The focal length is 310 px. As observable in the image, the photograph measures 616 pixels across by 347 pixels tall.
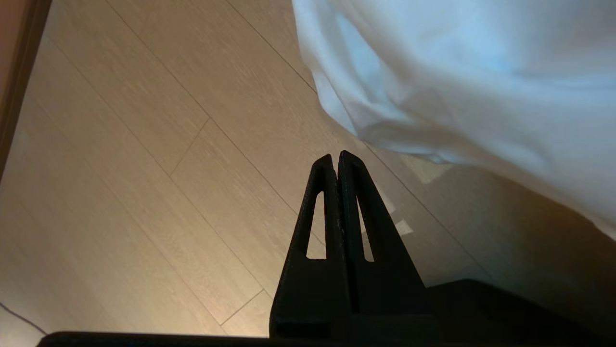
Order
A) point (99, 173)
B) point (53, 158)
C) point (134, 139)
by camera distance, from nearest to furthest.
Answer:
point (134, 139), point (99, 173), point (53, 158)

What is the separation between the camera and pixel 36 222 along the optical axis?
1322mm

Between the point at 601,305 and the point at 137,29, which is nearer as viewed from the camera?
the point at 601,305

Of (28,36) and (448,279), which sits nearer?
(448,279)

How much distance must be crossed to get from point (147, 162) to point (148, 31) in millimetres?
340

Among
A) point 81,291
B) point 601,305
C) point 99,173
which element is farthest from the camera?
point 81,291

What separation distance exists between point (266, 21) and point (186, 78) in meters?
0.250

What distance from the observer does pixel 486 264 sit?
52.7 cm

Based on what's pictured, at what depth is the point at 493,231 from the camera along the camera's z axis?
50.9cm

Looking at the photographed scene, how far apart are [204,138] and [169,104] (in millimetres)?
131

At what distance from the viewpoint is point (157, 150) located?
0.842 meters

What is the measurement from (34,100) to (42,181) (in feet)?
1.055

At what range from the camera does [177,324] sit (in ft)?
3.333

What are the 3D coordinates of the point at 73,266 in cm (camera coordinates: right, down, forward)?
(-95.4, 36.4, 126.3)

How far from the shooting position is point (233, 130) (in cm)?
70.9

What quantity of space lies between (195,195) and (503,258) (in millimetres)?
690

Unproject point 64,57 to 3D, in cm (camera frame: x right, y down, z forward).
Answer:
(-72.8, -35.3, 93.1)

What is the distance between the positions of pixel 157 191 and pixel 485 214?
2.643ft

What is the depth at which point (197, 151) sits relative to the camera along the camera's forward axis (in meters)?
0.775

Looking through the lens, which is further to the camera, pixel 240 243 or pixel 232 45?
pixel 240 243

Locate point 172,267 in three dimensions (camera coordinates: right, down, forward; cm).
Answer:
(-41.4, 27.5, 94.8)

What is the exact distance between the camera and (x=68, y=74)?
94.5cm

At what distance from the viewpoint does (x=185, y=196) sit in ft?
2.745
